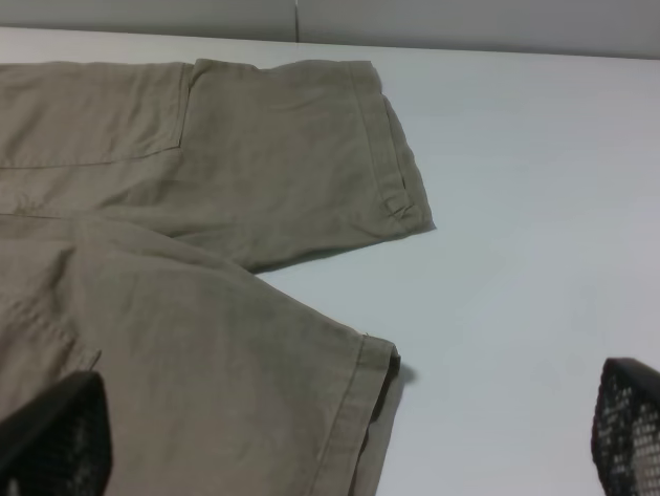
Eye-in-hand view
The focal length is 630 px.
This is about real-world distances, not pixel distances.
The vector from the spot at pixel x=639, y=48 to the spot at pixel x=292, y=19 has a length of 36 centimeters.
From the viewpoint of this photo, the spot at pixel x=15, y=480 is 9 centimeters away.
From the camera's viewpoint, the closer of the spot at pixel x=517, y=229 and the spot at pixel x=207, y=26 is the spot at pixel x=517, y=229.
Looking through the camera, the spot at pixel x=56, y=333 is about 41 centimeters away.
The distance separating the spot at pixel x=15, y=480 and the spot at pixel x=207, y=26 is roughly 65 centimeters.
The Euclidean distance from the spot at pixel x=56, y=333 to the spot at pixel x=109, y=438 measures 32 centimeters.
